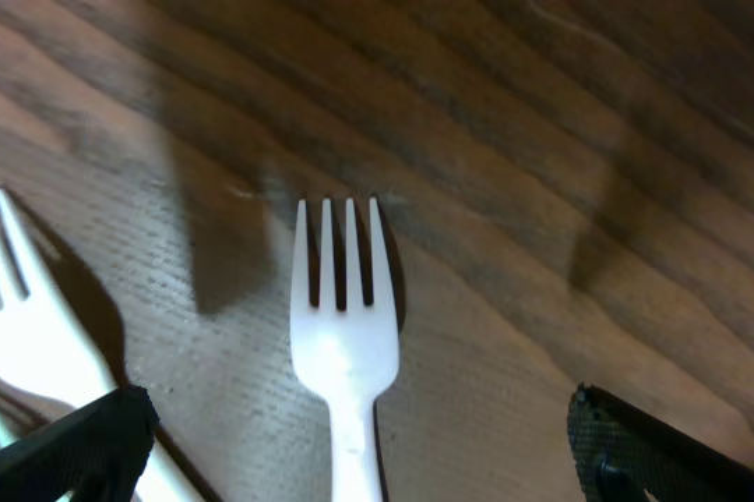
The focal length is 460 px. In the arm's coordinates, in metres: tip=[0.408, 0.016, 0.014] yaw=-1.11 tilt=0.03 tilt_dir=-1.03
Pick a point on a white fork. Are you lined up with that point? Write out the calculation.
White fork: at (344, 340)
Spot straight below the gripper: (350, 350)
Error right in the picture ≈ -0.001 m
Error up in the picture ≈ 0.003 m
Picture right, in the arm's axes = (cos(yaw), sin(yaw)) = (cos(-1.11), sin(-1.11)) = (0.445, -0.896)
Picture up, in the arm's axes = (-sin(yaw), cos(yaw)) = (0.896, 0.445)
Move = error right × picture right + error up × picture up = -0.001 × (0.445, -0.896) + 0.003 × (0.896, 0.445) = (0.002, 0.002) m
Goal = tip + move = (0.408, 0.016) + (0.002, 0.002) = (0.410, 0.018) m
Length of the move = √(0.002² + 0.002²) = 0.003 m
Lined up (within 0.02 m)? 0.003 < 0.02, so yes
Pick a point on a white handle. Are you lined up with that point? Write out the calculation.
White handle: at (353, 437)
Spot straight below the gripper: (350, 350)
Error right in the picture ≈ 0.002 m
Error up in the picture ≈ -0.034 m
Picture right, in the arm's axes = (cos(yaw), sin(yaw)) = (cos(-1.11), sin(-1.11)) = (0.445, -0.896)
Picture up, in the arm's axes = (-sin(yaw), cos(yaw)) = (0.896, 0.445)
Move = error right × picture right + error up × picture up = 0.002 × (0.445, -0.896) + (-0.034) × (0.896, 0.445) = (-0.030, -0.017) m
Goal = tip + move = (0.408, 0.016) + (-0.030, -0.017) = (0.378, -0.001) m
Length of the move = √((-0.030)² + (-0.017)²) = 0.034 m
Lined up (within 0.02 m)? 0.034 ≥ 0.02, so no
